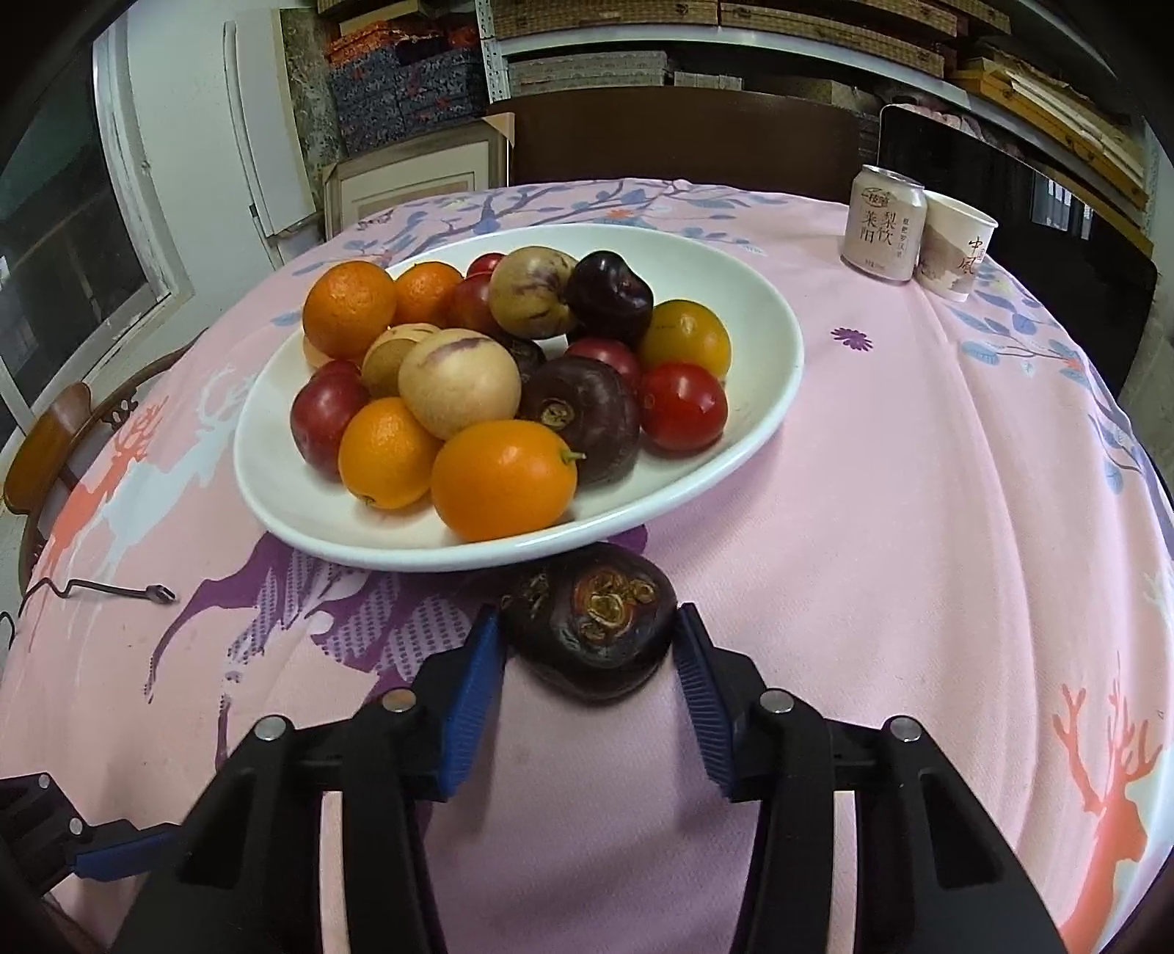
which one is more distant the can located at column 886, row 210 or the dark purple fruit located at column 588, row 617 The can, by depth.
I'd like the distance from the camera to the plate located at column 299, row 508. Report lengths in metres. It's about 0.141m away.
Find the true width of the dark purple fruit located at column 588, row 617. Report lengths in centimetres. About 4.3cm across.
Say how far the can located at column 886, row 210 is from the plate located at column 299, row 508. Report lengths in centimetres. I'd say 40.4cm.
